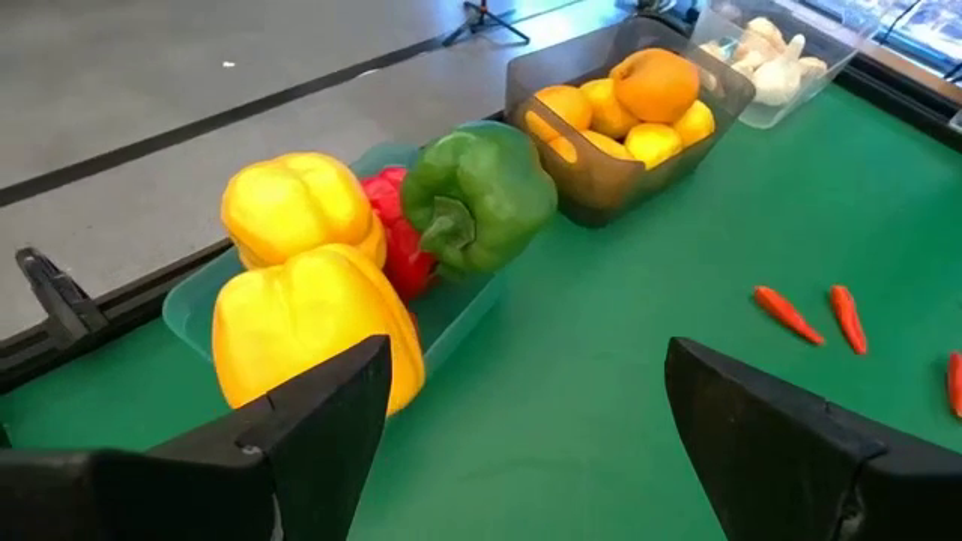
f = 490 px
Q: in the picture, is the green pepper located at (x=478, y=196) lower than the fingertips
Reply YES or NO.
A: NO
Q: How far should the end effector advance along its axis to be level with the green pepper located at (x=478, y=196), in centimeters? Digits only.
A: 13.6
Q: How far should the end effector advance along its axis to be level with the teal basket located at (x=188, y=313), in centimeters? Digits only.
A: 12.7
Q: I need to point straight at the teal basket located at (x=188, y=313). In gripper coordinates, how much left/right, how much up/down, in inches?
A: 6.4 left and 1.8 down
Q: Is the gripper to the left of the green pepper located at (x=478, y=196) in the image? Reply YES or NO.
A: NO
